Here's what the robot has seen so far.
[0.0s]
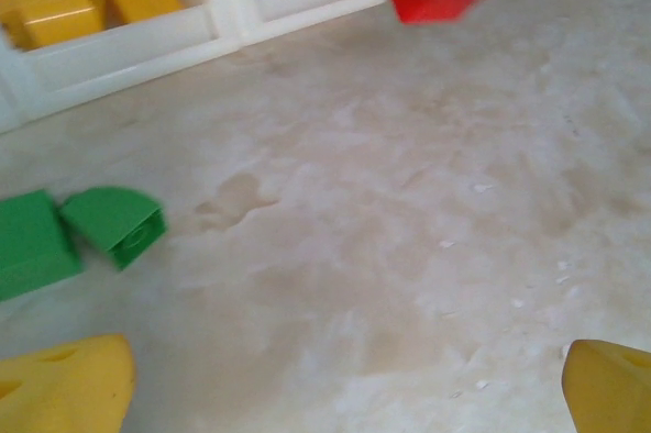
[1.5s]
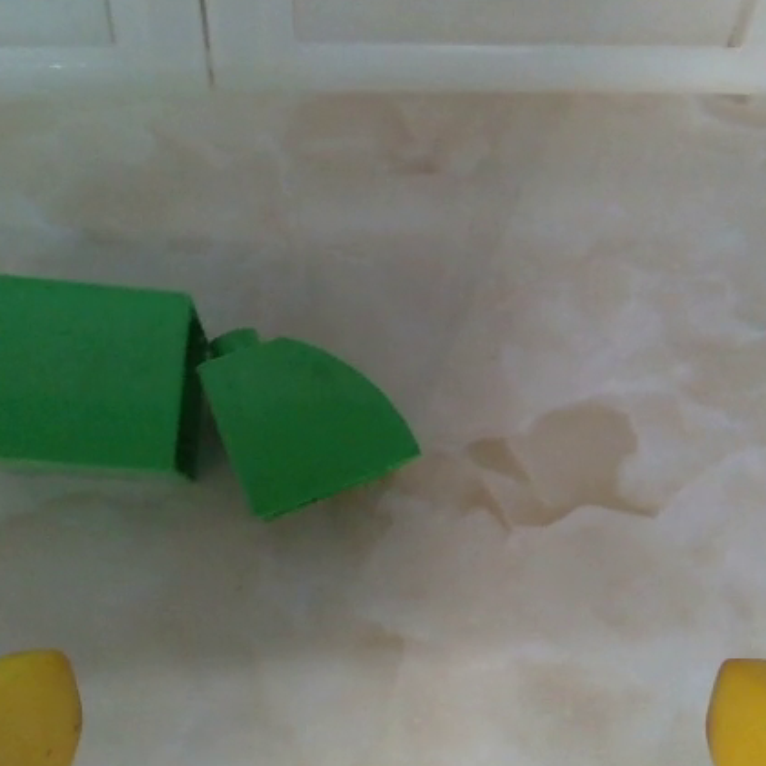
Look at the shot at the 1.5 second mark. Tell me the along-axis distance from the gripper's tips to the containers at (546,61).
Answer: 8.9 cm from the fingertips.
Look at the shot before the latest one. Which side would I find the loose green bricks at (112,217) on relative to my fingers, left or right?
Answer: The answer is left.
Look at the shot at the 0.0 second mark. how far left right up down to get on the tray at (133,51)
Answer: Just 11.2 cm to the left and 4.5 cm up.
